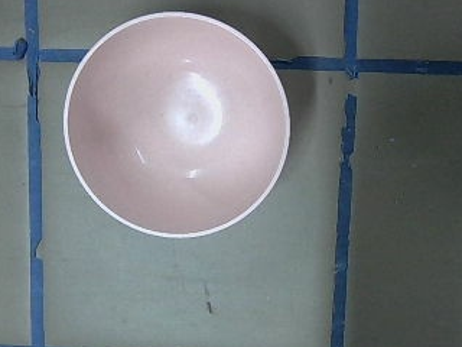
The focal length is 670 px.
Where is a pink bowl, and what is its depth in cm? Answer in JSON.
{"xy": [175, 103], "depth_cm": 49.7}
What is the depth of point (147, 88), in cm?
49.3
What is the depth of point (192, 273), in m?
0.523
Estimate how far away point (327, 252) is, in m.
0.517
